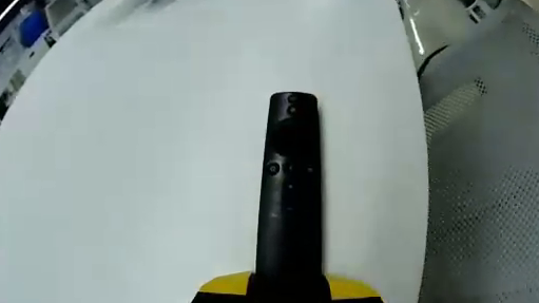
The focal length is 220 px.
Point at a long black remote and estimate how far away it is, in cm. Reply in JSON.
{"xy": [287, 282], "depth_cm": 10.5}
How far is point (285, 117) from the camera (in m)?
0.139
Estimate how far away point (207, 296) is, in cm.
7.5
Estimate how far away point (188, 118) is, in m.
0.179
